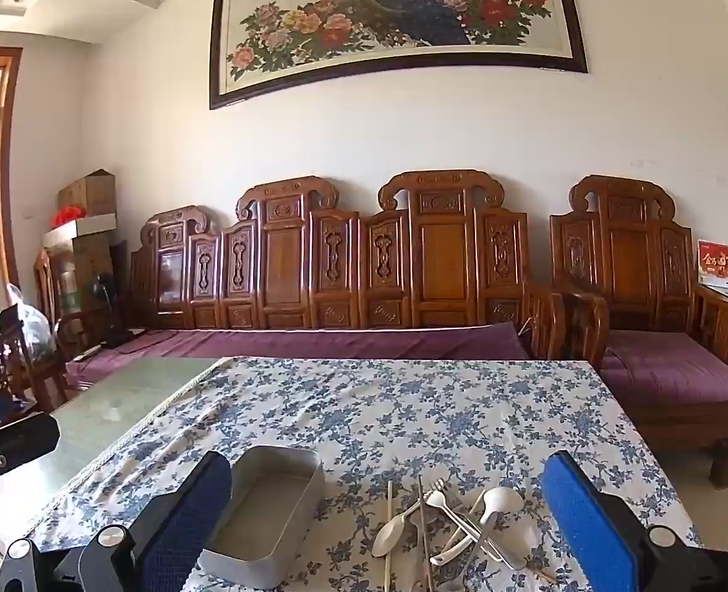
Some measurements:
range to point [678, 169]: 122.7 centimetres
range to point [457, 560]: 33.8 centimetres
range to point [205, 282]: 183.4 centimetres
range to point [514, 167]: 146.3 centimetres
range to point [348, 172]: 165.2 centimetres
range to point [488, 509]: 39.1 centimetres
